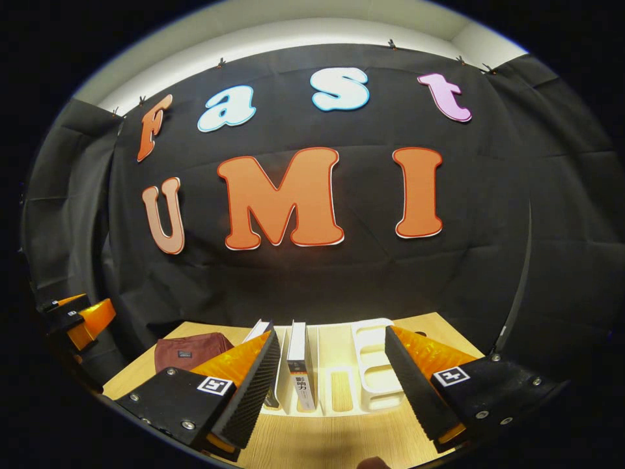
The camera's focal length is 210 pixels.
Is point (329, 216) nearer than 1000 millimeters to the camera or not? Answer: Yes
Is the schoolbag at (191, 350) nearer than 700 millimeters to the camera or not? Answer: Yes
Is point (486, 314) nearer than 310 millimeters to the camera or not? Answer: No
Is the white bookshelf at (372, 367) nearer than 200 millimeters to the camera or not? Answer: No
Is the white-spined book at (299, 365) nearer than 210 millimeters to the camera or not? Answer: No
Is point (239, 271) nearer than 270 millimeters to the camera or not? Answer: No
